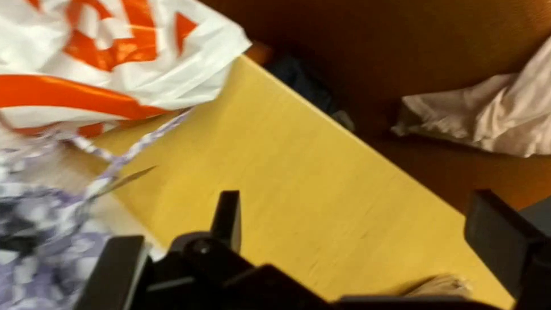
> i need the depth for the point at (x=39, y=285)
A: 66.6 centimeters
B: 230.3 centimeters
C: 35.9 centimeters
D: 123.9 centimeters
C: 35.9 centimeters
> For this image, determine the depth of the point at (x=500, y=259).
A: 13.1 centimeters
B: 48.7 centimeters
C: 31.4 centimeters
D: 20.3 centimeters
A: 13.1 centimeters
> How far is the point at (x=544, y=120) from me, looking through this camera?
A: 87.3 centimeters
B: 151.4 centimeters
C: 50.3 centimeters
C: 50.3 centimeters
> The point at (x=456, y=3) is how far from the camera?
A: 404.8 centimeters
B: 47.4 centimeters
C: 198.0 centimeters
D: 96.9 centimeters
B: 47.4 centimeters
